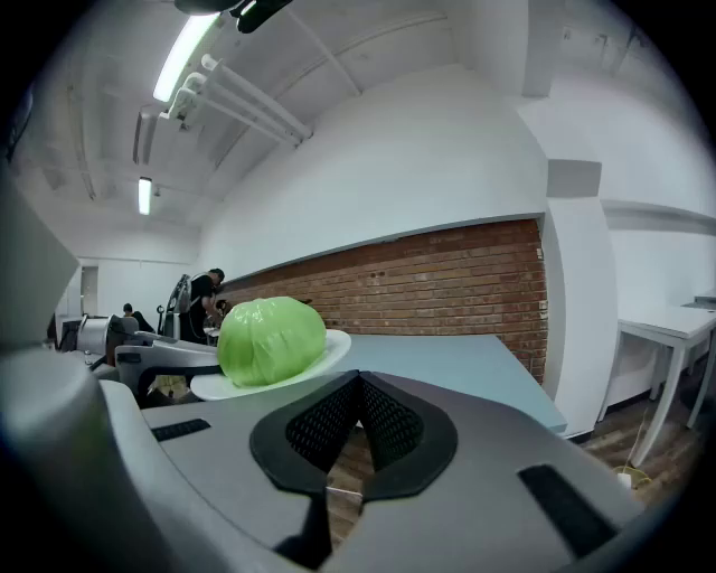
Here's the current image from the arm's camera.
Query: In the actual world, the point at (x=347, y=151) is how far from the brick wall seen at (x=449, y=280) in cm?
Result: 126
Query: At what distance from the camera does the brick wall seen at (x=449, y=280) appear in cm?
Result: 96
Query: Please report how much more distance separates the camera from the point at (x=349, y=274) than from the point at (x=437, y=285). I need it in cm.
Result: 30
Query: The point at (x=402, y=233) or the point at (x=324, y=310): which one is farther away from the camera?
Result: point at (x=324, y=310)
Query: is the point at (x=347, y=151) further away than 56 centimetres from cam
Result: Yes
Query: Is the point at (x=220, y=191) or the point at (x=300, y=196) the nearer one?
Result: point at (x=300, y=196)
